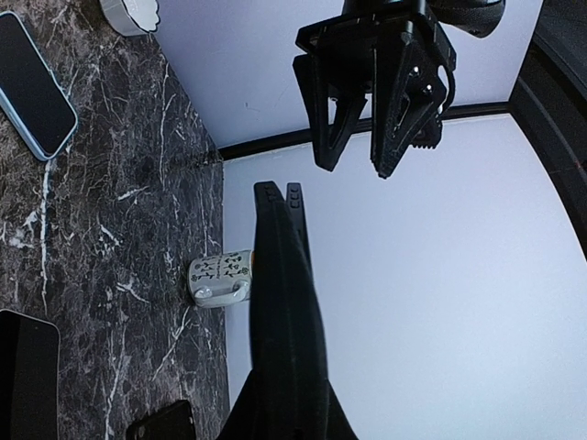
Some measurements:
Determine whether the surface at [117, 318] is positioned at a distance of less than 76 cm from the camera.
Yes
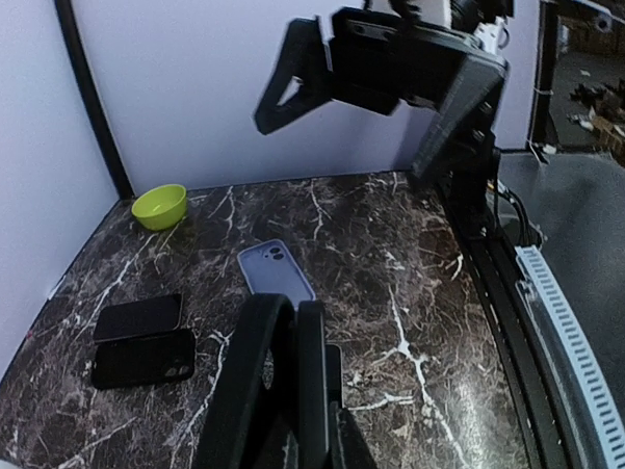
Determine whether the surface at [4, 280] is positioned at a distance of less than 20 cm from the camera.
No
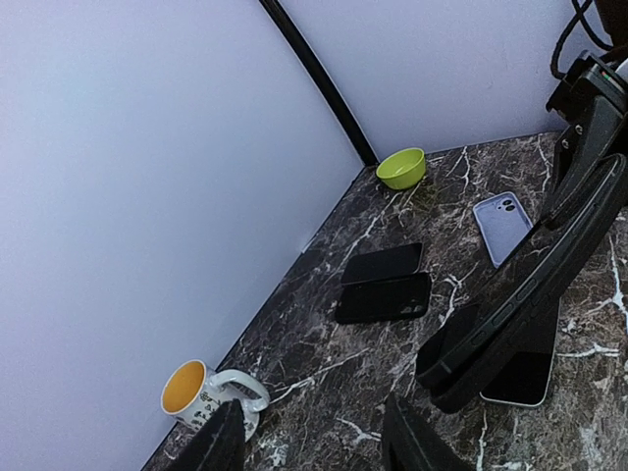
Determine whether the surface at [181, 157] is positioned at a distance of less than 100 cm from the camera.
Yes
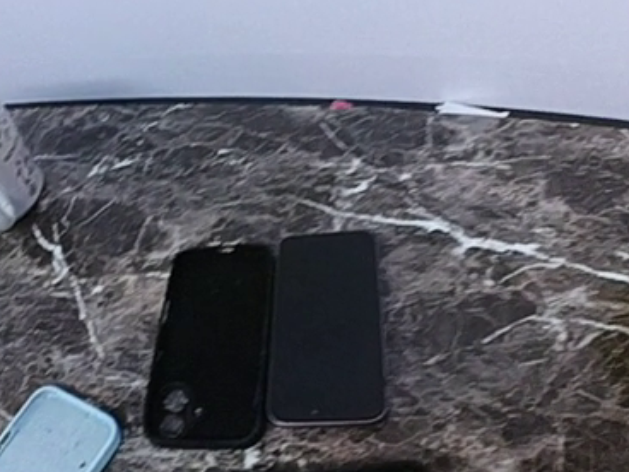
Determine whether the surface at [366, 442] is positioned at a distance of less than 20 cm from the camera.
No
